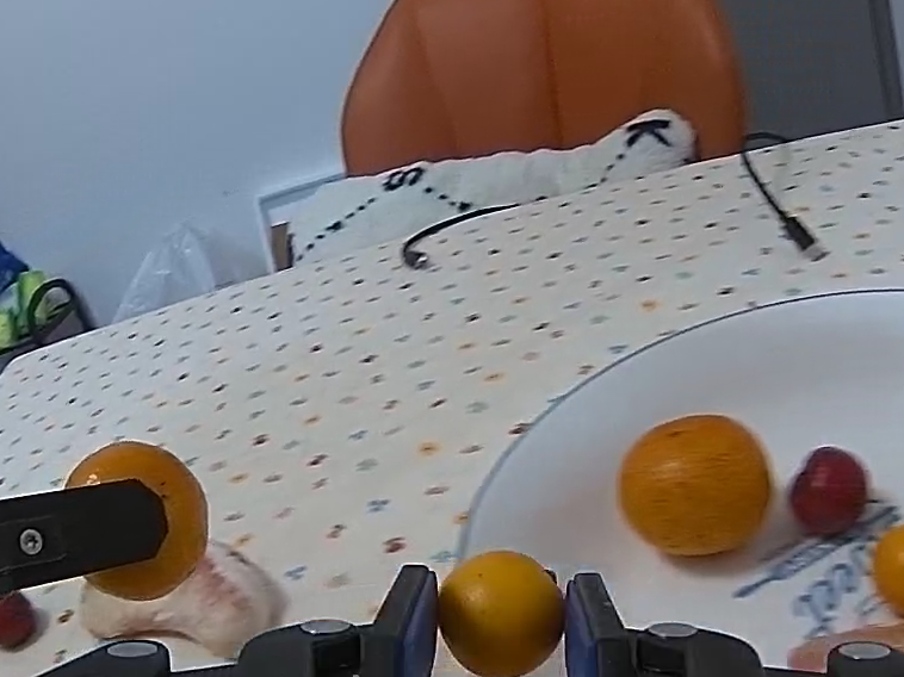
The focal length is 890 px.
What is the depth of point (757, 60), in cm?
169.0
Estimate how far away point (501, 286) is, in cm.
47.5
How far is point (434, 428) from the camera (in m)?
0.361
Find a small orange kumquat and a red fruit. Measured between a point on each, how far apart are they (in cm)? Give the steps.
Small orange kumquat: at (501, 616), depth ≈ 12.7 cm
Red fruit: at (829, 488), depth ≈ 23.0 cm
Difference across the image ≈ 8.8 cm
Depth difference = 23.0 - 12.7 = 10.3 cm
Straight-line distance = √(difference across the image² + depth difference²) = √(8.8² + 10.3²) = 13.5 cm
